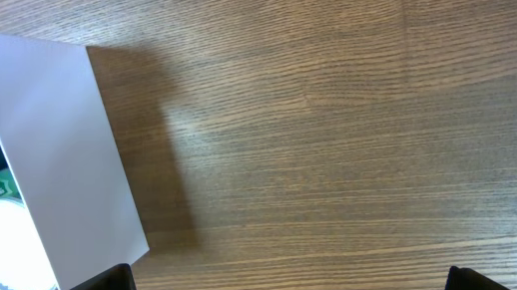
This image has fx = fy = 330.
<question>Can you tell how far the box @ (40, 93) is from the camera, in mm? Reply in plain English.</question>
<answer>The depth is 220mm.</answer>
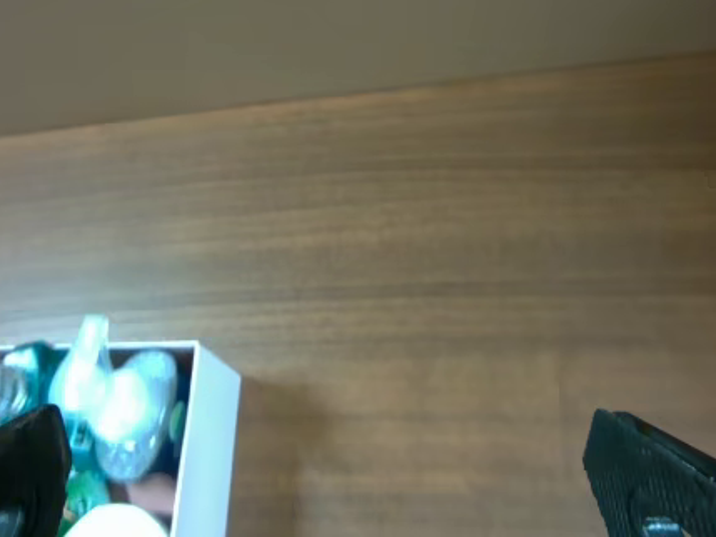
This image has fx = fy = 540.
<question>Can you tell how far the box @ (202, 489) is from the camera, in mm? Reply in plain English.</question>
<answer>The depth is 354mm.</answer>
